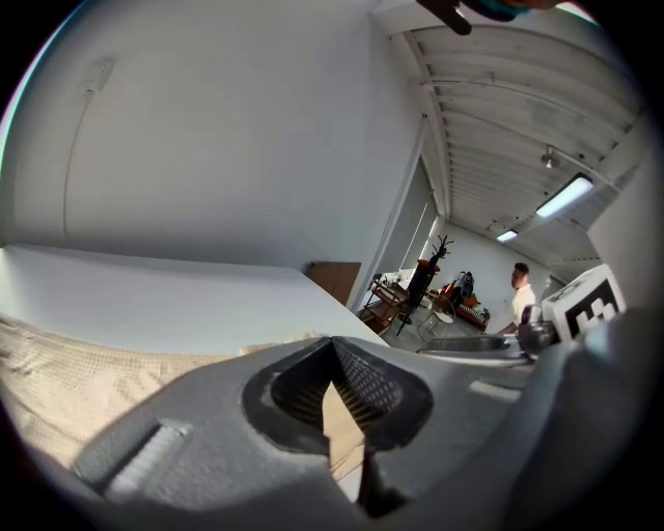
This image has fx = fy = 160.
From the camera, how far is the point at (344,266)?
111.9 centimeters.
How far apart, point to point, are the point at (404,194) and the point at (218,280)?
155.7 centimeters.
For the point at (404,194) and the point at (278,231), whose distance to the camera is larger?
The point at (404,194).
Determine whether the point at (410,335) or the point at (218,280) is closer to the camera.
The point at (218,280).
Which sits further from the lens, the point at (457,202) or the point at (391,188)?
The point at (457,202).
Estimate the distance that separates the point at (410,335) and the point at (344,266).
230.3 centimeters.
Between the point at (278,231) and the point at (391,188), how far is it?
102.9 centimeters.
